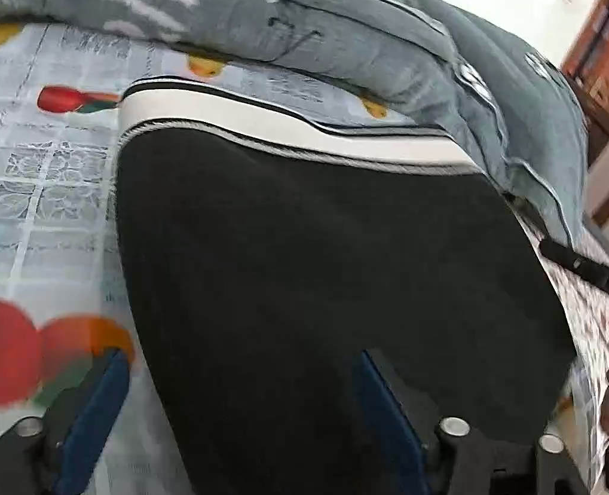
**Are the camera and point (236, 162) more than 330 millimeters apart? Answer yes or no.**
No.

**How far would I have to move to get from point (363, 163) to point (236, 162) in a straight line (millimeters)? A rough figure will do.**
94

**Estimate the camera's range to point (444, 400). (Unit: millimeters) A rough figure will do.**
144

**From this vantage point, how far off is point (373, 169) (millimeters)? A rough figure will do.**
233

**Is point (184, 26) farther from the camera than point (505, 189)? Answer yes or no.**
No.

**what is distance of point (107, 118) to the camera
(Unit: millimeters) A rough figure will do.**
255

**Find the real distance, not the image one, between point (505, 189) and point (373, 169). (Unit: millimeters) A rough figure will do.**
493

